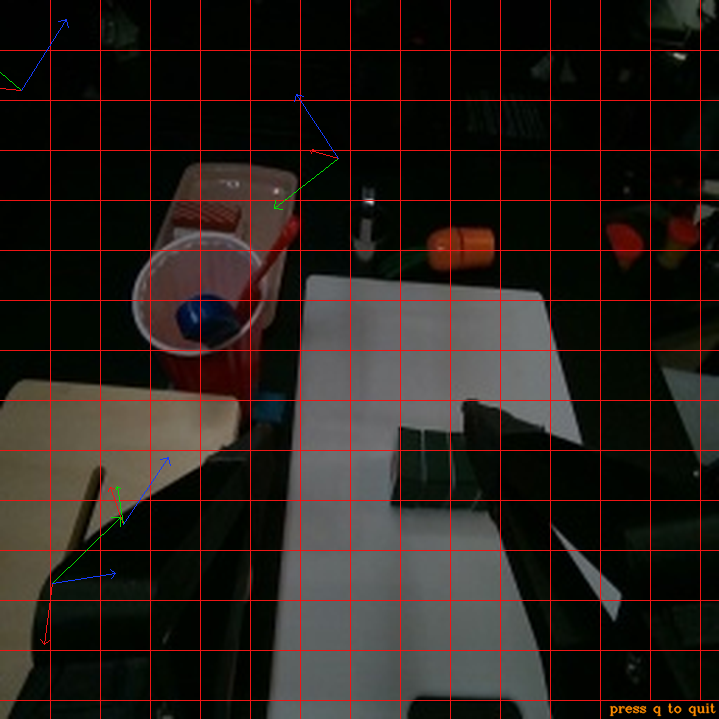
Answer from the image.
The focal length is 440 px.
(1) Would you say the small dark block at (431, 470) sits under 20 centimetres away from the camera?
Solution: No.
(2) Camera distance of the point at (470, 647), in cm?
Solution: 32.0
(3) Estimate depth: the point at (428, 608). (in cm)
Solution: 33.1
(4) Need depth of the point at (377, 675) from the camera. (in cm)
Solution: 30.7
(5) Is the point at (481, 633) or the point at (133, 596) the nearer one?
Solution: point at (133, 596)
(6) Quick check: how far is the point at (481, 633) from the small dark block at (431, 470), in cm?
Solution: 9.6
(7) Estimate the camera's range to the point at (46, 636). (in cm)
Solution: 6.8
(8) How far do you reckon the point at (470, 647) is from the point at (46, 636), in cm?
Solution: 30.9
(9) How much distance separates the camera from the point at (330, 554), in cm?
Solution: 34.7
